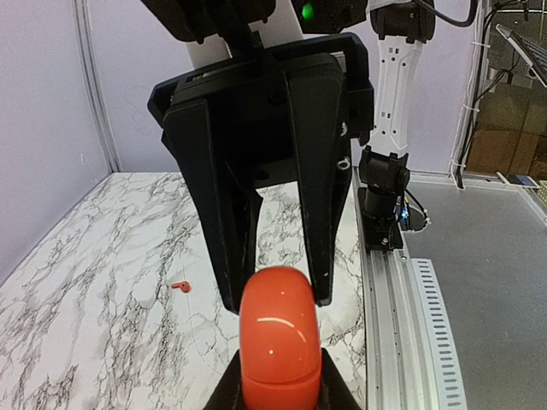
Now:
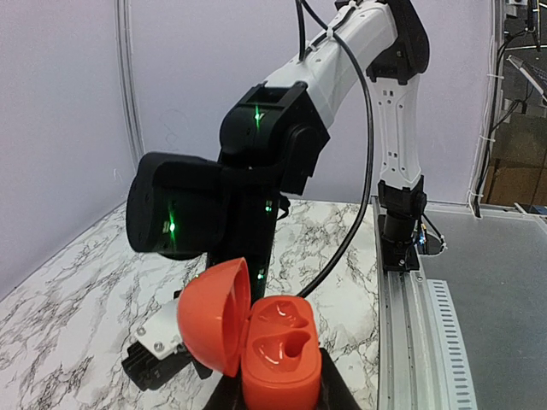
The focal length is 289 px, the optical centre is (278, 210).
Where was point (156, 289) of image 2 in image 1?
[133, 284]
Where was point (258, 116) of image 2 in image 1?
moved
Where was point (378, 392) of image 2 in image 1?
[366, 383]
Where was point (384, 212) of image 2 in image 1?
[364, 186]
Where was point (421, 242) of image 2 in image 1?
[404, 216]
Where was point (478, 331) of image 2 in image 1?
[464, 314]
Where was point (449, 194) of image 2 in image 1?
[430, 164]
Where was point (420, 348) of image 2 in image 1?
[407, 334]
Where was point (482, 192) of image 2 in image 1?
[464, 162]
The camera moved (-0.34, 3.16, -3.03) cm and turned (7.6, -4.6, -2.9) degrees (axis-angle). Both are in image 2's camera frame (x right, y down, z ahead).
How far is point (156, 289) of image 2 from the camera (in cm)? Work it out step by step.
Match in image 1: (133, 284)
Lens distortion: too large to triangulate
Depth ≈ 45.8 cm
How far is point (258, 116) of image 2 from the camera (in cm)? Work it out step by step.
Match in image 1: it moved, so can't triangulate
Depth ≈ 20.9 cm
